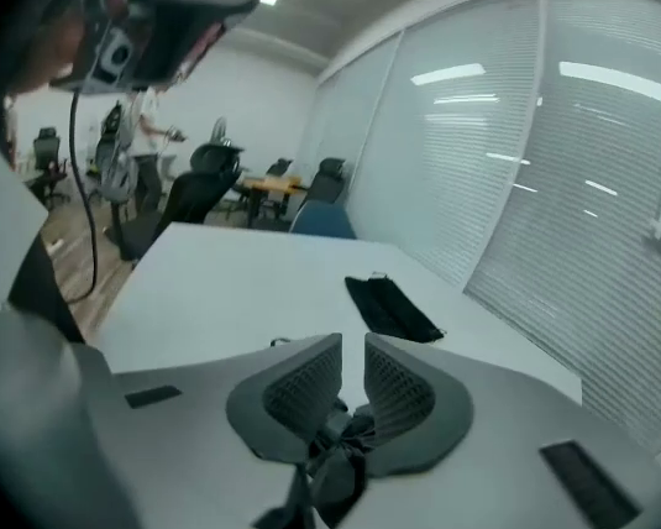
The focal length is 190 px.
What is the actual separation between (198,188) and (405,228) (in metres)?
1.13

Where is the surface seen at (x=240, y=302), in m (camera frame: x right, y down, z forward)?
(-0.196, 0.083, 0.394)

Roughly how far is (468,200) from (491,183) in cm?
11.1

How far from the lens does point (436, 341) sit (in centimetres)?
38.1

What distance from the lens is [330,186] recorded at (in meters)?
1.43

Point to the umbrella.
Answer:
(331, 472)

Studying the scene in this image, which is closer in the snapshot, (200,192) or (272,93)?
(200,192)

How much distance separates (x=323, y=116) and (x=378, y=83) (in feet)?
3.92

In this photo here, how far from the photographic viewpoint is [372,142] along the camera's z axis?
3.696ft

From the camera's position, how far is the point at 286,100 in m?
2.50

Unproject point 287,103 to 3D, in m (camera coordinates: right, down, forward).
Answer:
(-0.827, -2.687, 2.519)

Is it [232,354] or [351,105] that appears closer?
[232,354]

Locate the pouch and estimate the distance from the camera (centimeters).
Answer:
(392, 307), 46.0 centimeters

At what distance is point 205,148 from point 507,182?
1.25m

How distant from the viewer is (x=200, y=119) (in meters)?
2.42

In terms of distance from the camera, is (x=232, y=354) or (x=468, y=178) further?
(x=468, y=178)

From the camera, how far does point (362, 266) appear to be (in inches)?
26.05

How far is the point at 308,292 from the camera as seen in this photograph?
1.555ft

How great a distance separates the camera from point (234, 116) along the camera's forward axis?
251.0 centimetres
